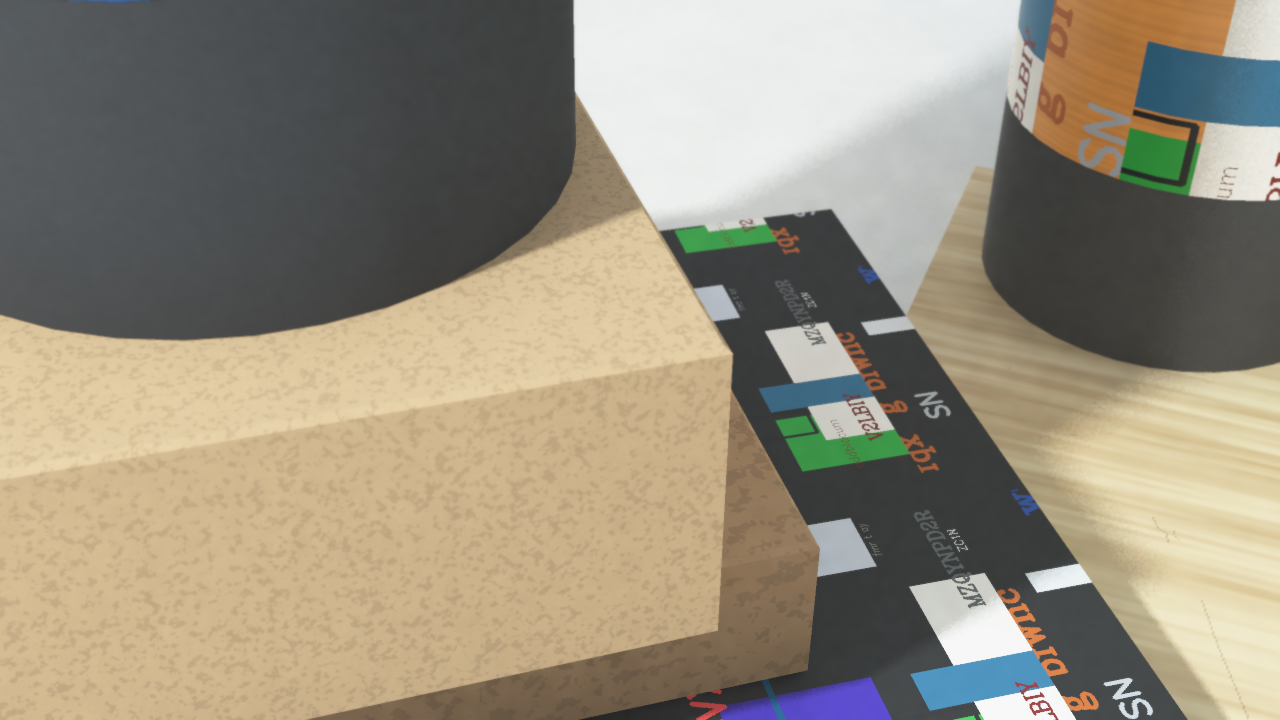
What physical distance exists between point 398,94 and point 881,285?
165 mm

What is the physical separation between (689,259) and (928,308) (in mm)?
55

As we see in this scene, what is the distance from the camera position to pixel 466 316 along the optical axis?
182 millimetres

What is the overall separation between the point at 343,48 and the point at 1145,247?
7.67 inches

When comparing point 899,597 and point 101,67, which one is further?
point 899,597

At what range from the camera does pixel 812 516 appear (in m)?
0.261

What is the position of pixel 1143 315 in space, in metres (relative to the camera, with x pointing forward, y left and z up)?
(0.318, -0.100, 0.009)

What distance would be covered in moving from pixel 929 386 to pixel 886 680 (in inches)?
2.88

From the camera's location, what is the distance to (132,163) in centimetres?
16.5

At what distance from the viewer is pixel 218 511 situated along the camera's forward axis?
6.69 inches

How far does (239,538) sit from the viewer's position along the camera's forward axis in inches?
6.80

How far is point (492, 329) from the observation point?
0.180 metres

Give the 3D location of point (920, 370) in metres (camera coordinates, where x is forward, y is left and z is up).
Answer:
(0.294, -0.051, -0.002)

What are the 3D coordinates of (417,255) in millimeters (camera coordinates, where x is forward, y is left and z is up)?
(183, 25, 12)

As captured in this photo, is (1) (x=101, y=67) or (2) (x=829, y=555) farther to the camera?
(2) (x=829, y=555)

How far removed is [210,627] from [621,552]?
0.157ft

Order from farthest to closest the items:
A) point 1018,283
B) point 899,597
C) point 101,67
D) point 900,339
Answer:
point 1018,283
point 900,339
point 899,597
point 101,67

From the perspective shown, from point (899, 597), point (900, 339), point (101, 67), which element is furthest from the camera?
point (900, 339)

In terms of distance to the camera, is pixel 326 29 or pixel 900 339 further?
pixel 900 339

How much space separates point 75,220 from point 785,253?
0.592 ft

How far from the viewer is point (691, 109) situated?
1.375 feet

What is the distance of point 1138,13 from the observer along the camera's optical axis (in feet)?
0.945

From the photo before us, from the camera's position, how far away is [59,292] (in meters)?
0.176
